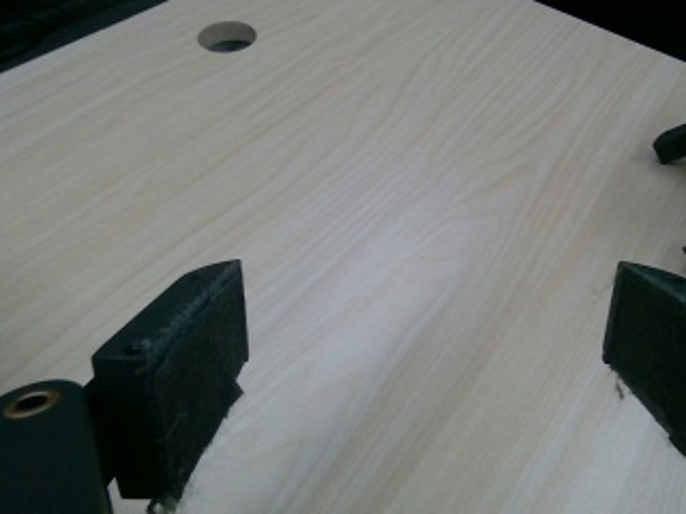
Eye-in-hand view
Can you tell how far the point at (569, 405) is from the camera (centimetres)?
The estimated depth of the point at (569, 405) from the camera is 22.5 cm.
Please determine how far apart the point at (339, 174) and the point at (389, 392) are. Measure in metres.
Straight-line distance, the point at (339, 174) to the point at (389, 392): 0.152 m.
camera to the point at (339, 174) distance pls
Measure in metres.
The estimated depth of the point at (339, 174) from the camera is 0.315 m.
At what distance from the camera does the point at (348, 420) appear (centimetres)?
The camera is separated from the point at (348, 420) by 22.3 cm.
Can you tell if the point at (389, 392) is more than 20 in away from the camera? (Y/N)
N.
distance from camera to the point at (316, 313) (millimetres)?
The camera is separated from the point at (316, 313) by 256 mm.
